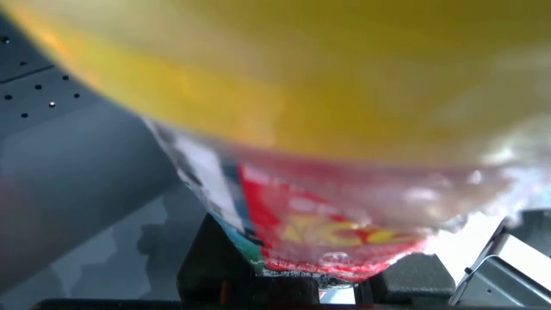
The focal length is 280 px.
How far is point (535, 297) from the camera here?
404mm

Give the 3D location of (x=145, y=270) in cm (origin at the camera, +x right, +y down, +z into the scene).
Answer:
(-9.4, 8.2, 20.1)

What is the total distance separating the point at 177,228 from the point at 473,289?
445 mm

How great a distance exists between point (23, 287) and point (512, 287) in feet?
1.884

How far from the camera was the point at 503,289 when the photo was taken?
0.414 meters

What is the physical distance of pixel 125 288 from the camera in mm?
192

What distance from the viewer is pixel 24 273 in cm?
18.6

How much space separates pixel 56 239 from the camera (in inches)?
7.91

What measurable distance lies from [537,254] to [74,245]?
1.954 feet

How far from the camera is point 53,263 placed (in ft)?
0.630

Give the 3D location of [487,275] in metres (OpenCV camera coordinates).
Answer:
(0.322, 0.180, 0.423)

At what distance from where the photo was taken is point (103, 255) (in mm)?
202

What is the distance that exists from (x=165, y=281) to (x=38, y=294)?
78 mm

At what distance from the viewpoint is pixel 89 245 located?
0.203 m

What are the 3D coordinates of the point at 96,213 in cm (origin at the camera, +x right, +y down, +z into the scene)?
(-14.0, 4.4, 21.8)

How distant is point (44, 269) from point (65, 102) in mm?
170

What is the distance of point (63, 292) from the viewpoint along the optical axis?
18.4 centimetres
